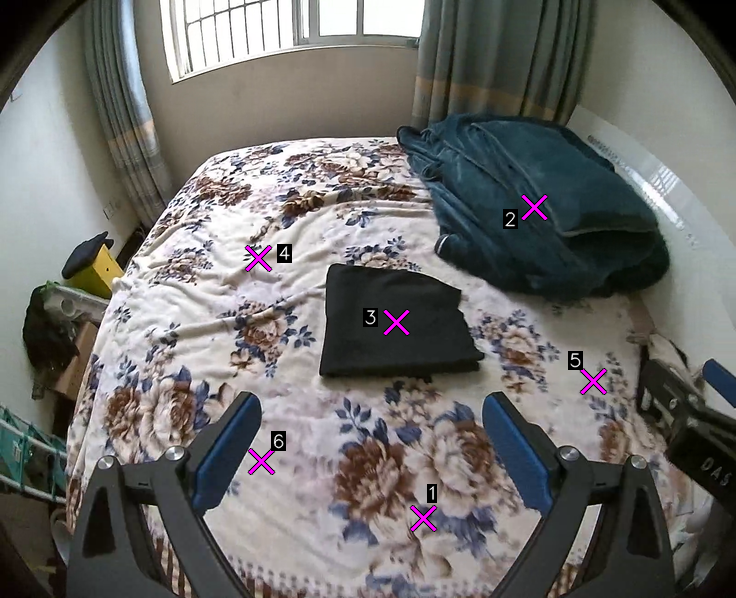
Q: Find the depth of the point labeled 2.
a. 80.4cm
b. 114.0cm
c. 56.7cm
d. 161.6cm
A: c
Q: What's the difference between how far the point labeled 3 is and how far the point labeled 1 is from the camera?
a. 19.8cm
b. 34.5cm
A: a
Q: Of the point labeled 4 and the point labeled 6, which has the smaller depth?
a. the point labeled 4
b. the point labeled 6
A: b
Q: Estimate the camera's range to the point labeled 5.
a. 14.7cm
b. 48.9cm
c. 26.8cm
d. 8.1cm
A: b
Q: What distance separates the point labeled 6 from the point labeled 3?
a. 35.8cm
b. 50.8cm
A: a
